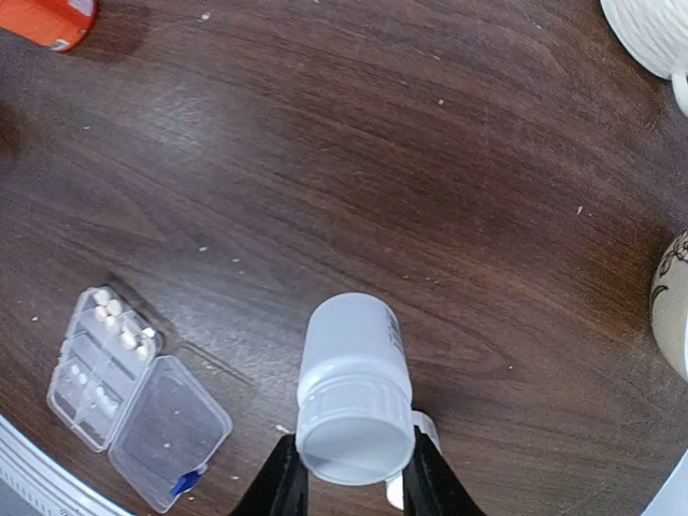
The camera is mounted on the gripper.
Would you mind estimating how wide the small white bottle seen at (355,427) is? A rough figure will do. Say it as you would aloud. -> Three centimetres.
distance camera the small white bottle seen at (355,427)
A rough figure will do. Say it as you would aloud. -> Eight centimetres.
